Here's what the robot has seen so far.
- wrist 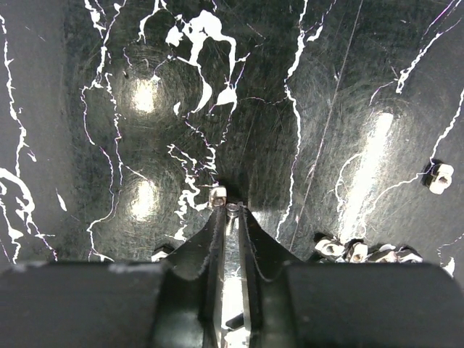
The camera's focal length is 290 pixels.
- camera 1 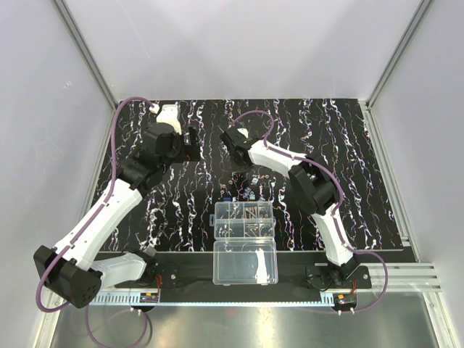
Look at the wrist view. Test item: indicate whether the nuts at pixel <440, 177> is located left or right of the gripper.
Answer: right
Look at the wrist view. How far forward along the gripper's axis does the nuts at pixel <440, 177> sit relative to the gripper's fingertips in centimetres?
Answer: roughly 0.9 centimeters
